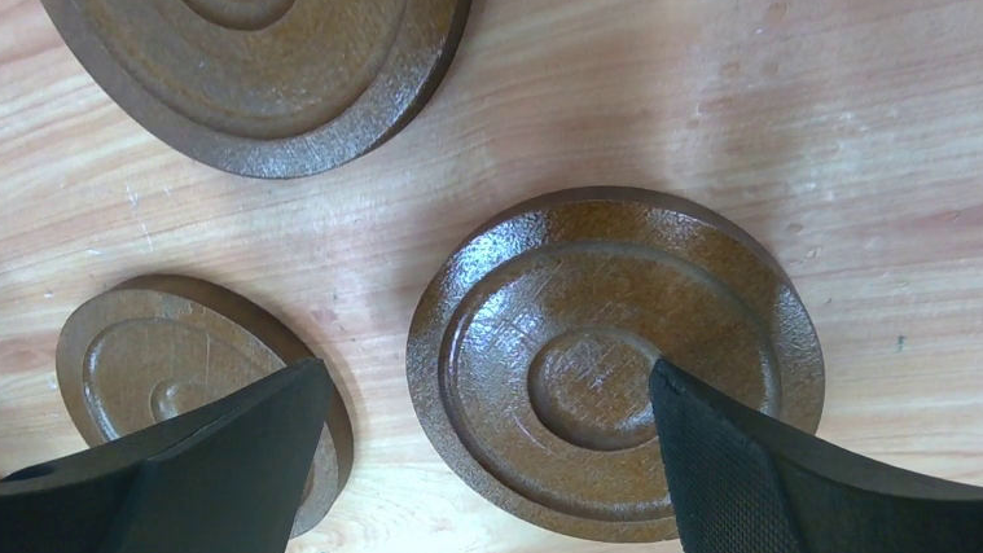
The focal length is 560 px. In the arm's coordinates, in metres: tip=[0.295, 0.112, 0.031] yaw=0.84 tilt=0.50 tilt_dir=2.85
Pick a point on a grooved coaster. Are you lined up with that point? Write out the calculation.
Grooved coaster: at (275, 82)
Where the gripper would land: (489, 360)
Offset right in the picture ≈ -0.053 m
Offset up in the picture ≈ 0.072 m
Picture right, in the arm's axes = (cos(yaw), sin(yaw)) = (cos(0.84), sin(0.84)) = (0.667, 0.745)
Picture up, in the arm's axes = (-sin(yaw), cos(yaw)) = (-0.745, 0.667)
Move = offset right × picture right + offset up × picture up = -0.053 × (0.667, 0.745) + 0.072 × (-0.745, 0.667) = (-0.089, 0.009) m
New position = tip + move = (0.295, 0.112) + (-0.089, 0.009) = (0.206, 0.121) m
Length of the move = √((-0.089)² + 0.009²) = 0.089 m
Lined up (within 0.02 m)? 0.089 ≥ 0.02, so no
